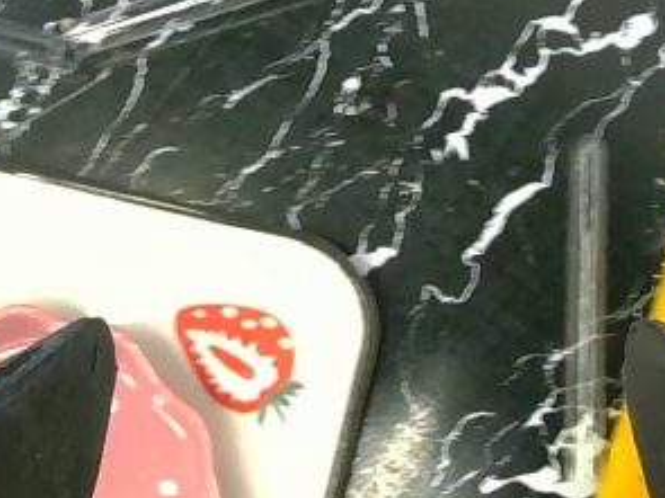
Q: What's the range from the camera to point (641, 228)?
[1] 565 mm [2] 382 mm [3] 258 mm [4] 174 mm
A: 2
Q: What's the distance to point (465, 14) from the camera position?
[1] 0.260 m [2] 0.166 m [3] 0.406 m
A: 3
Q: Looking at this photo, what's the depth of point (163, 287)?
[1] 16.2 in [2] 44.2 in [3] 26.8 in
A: 1
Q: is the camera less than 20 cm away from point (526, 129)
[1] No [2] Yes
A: 1
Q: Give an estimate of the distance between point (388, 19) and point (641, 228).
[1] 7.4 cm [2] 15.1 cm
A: 2
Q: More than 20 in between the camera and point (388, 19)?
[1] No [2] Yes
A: 1
